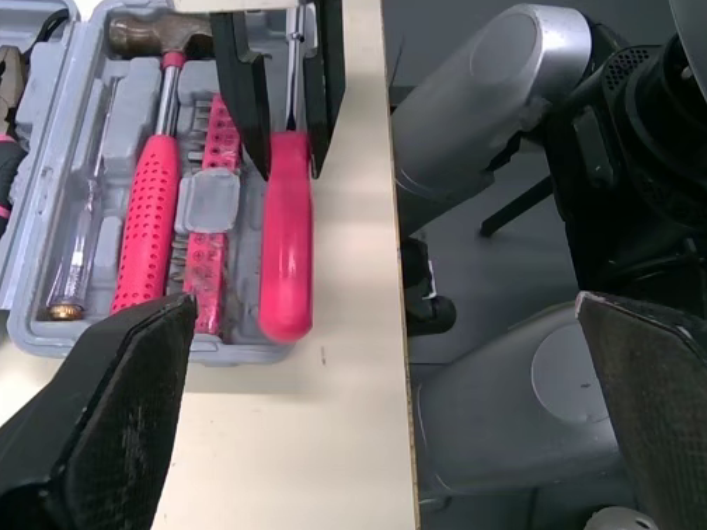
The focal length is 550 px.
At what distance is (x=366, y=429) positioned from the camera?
0.234 meters

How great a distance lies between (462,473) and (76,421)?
1.103 feet

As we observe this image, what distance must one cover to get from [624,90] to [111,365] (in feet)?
1.043

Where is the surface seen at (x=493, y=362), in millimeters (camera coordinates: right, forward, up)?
(87, 349, -61)

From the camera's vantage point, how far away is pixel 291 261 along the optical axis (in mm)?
195

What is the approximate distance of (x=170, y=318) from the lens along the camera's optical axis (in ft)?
0.288

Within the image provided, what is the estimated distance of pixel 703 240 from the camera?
11.29 inches

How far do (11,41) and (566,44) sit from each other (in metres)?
0.340

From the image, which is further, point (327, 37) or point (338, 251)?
point (338, 251)

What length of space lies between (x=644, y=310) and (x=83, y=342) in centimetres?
8.2

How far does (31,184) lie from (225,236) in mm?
92

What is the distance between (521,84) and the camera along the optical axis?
0.378 m

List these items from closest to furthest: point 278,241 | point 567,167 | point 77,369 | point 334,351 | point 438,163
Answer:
1. point 77,369
2. point 278,241
3. point 334,351
4. point 567,167
5. point 438,163

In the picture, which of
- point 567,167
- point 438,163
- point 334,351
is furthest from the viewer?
point 438,163

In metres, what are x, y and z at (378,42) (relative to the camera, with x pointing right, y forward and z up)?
(0.014, 0.311, 0.126)

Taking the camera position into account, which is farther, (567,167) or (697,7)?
(567,167)

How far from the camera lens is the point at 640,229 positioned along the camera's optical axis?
30.2 centimetres

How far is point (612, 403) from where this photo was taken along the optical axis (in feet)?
0.305

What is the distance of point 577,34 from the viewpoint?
374 millimetres

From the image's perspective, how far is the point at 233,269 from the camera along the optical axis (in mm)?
246

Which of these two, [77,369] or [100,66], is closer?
[77,369]

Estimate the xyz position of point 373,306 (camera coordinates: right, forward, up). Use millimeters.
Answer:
(9, 253, -19)

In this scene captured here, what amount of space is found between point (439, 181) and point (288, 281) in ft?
1.035
